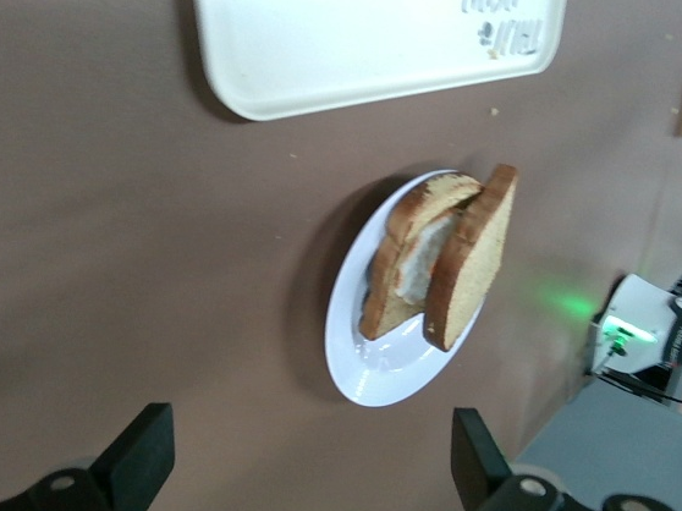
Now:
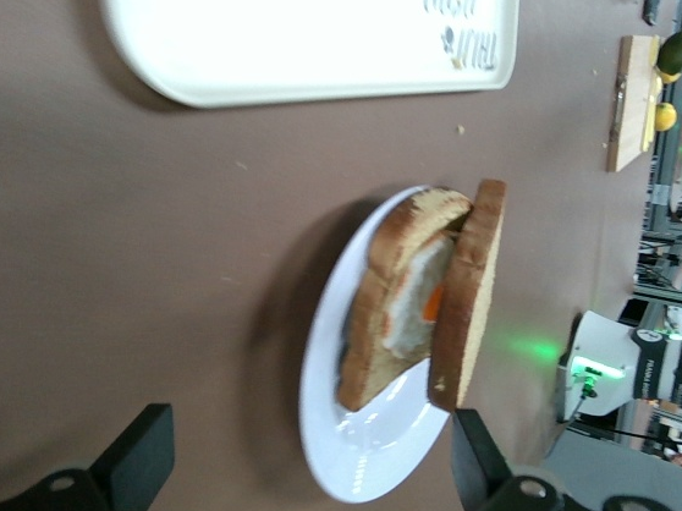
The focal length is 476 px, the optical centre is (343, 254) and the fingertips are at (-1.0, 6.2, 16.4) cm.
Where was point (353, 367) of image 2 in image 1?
[372, 307]
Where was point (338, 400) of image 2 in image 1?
[360, 331]
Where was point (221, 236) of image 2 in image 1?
[275, 207]
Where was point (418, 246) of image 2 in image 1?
[428, 221]
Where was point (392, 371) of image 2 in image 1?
[406, 313]
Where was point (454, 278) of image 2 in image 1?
[448, 250]
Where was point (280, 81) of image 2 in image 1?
[327, 92]
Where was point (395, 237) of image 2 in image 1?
[407, 214]
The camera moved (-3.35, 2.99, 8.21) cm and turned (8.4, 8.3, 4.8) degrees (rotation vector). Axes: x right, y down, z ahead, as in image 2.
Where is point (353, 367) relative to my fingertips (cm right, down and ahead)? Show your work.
In image 1: (372, 307)
Lens distortion: small
Corrected for the turn = (372, 307) rotated by (-8.4, -8.3, -4.8) degrees = (310, 380)
Disparity in x = 310 − 353 = -43 px
Pixels from centre = 310 − 343 = -33 px
Depth = (focal length × move right − pixels from centre × move ahead) / disparity = (476 × (-3.35) − (-33) × 8.21) / (-43) = (-1594.6 − (-270.93)) / (-43) = -1323.67 / (-43) = 30.8 cm
Right of the camera = (x − centre x) × depth / focal length = (353 − 343) × 30.8 / 476 = 0.6 cm
Down from the camera = (y − centre y) × depth / focal length = (367 − 254) × 30.8 / 476 = 7.3 cm
From the fingertips = (right, down, depth) − fingertips = (0.6, 7.3, 30.8) − (-1.0, 6.2, 16.4) = (1.6, 1.1, 14.4) cm
Would the fingertips close on that exact spot? no
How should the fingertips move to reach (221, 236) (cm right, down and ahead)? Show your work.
In image 1: (275, 207)
Lens distortion: small
Corrected for the turn = (275, 207) rotated by (-8.4, -8.3, -4.8) degrees = (202, 286)
Disparity in y = 286 − 236 = 50 px
Pixels from centre = 286 − 254 = 32 px
Depth = (focal length × move down − pixels from centre × move ahead) / disparity = (476 × 2.99 − 32 × 8.21) / 50 = (1423.24 − 262.72) / 50 = 1160.52 / 50 = 23.2 cm
Right of the camera = (x − centre x) × depth / focal length = (221 − 343) × 23.2 / 476 = -5.9 cm
Down from the camera = (y − centre y) × depth / focal length = (236 − 254) × 23.2 / 476 = -0.9 cm
From the fingertips = (right, down, depth) − fingertips = (-5.9, -0.9, 23.2) − (-1.0, 6.2, 16.4) = (-4.9, -7.1, 6.8) cm
Would the fingertips close on that exact spot? no
